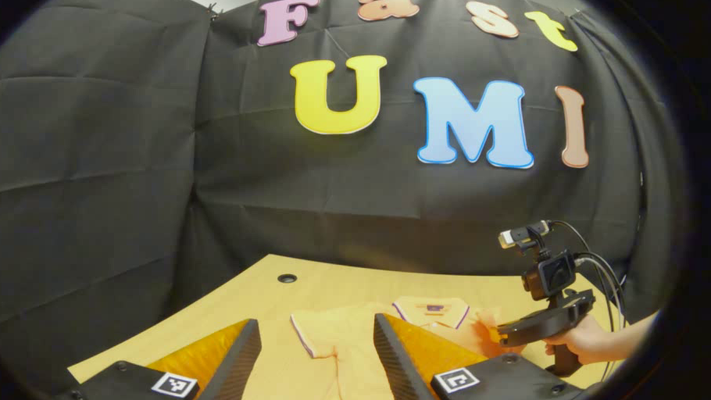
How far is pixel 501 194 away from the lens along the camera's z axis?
0.720m

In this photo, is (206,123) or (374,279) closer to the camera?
(374,279)

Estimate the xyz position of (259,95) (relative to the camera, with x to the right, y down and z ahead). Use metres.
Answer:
(-0.368, -0.486, 0.875)

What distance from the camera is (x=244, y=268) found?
36.05 inches

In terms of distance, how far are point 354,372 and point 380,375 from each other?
0.149ft

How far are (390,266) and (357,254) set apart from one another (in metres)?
0.117

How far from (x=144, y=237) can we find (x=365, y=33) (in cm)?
127.6

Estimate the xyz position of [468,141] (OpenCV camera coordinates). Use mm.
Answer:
(372, -213, 736)

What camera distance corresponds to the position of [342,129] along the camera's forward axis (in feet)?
2.671

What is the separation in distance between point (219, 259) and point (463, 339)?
0.980 metres

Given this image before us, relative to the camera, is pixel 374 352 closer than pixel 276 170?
Yes

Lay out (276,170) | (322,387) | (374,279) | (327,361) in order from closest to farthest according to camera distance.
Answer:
(322,387) < (327,361) < (374,279) < (276,170)

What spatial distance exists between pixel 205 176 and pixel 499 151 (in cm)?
114.3

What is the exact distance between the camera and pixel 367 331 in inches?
17.38

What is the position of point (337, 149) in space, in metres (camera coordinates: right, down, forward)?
(-0.055, -0.190, 0.812)

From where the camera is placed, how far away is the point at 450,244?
748mm

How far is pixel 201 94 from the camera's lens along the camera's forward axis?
929 millimetres

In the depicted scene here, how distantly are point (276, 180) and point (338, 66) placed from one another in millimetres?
545

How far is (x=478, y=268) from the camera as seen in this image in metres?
0.735

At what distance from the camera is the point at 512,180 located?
2.324ft

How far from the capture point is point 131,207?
66.6cm

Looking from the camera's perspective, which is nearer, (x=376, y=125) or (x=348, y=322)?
(x=348, y=322)

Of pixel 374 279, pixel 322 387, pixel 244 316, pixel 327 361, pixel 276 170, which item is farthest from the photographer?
pixel 276 170
